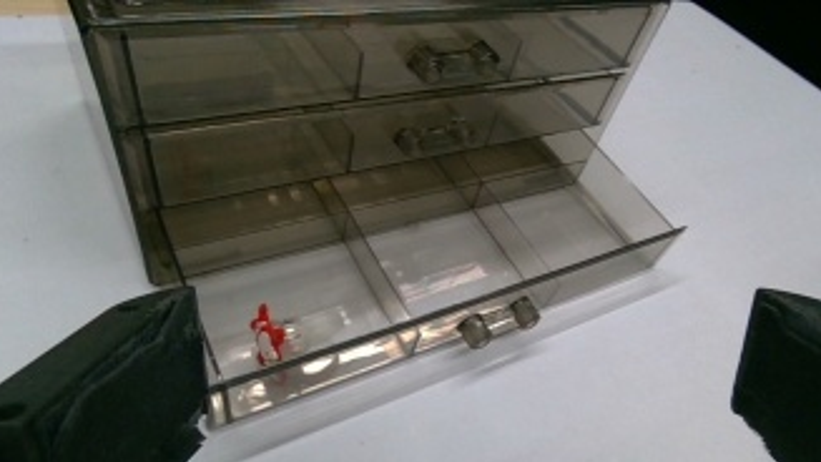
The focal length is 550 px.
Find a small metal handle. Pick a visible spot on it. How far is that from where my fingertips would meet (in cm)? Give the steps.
Where the fingertips would meet: at (483, 311), depth ≈ 11.2 cm
Small metal handle: at (440, 64), depth ≈ 19.3 cm
Ahead = object depth - fingertip depth = 19.3 - 11.2 = 8.1 cm
Right of the fingertips ≈ -0.8 cm
Down from the fingertips ≈ -8.6 cm
Straight-line distance = sqrt(ahead^2 + right^2 + down^2) = sqrt(8.1^2 + (-0.8)^2 + (-8.6)^2) = 11.8 cm
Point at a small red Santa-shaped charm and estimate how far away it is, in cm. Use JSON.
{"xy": [269, 332], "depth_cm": 18.5}
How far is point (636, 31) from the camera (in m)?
0.245
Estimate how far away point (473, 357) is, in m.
0.225
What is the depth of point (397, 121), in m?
0.212
